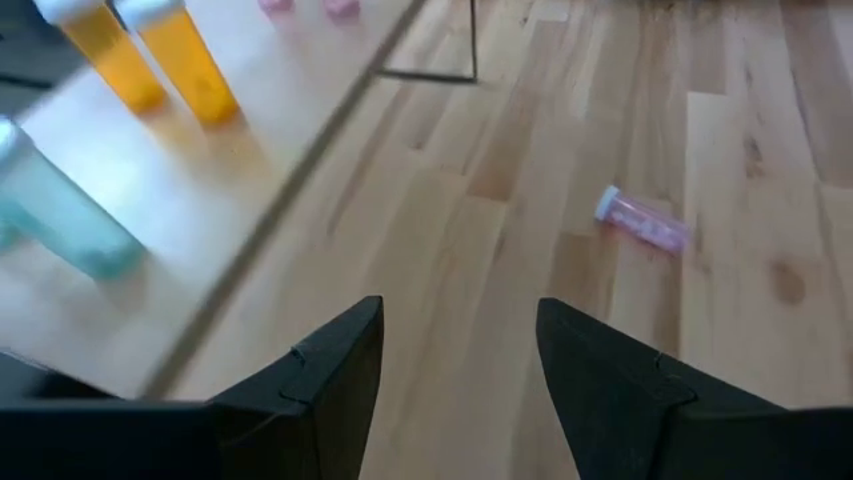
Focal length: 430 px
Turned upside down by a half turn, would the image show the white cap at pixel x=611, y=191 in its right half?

No.

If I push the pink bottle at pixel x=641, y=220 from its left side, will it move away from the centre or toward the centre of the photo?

Away from the centre.

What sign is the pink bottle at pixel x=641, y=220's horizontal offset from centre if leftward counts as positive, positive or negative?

Negative.

